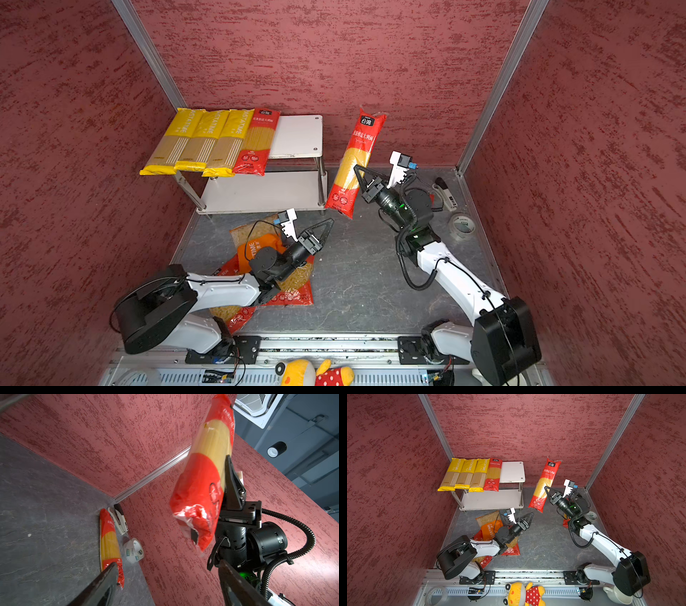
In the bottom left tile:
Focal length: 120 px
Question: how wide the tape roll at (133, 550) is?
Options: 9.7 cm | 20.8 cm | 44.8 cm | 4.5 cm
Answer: 9.7 cm

